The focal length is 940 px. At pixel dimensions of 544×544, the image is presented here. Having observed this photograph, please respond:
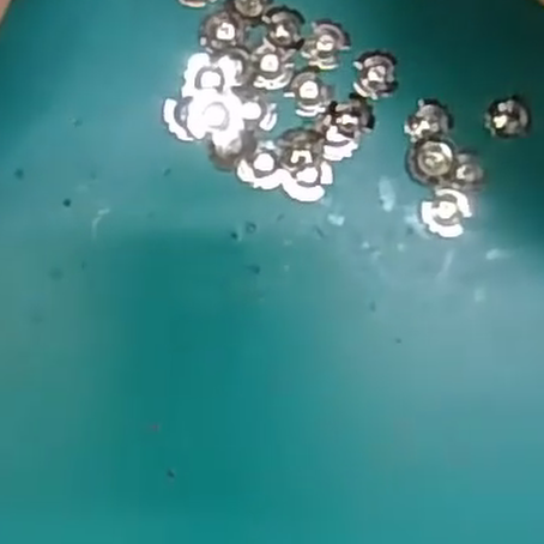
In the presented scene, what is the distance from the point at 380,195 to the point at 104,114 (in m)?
0.06

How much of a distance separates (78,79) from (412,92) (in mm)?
73

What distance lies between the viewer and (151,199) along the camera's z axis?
19.8 centimetres

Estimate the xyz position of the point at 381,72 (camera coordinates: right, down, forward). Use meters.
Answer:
(0.024, -0.044, 0.206)

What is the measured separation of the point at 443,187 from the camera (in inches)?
8.07

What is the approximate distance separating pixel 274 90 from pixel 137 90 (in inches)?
1.16

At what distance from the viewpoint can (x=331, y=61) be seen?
0.20 metres

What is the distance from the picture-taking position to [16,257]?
0.19 m

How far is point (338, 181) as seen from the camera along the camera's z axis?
0.20 metres

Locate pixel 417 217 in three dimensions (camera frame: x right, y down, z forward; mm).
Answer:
(31, -12, 205)

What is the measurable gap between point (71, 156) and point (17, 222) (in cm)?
1.8

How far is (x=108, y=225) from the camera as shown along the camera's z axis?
0.20m

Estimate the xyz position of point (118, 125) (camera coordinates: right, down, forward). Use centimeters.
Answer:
(-3.3, -3.1, 19.7)

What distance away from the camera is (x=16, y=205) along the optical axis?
193mm

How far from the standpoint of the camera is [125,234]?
0.20 metres

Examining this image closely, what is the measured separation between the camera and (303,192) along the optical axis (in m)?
0.20

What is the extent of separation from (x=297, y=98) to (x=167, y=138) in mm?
29

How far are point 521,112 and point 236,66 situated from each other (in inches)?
2.51
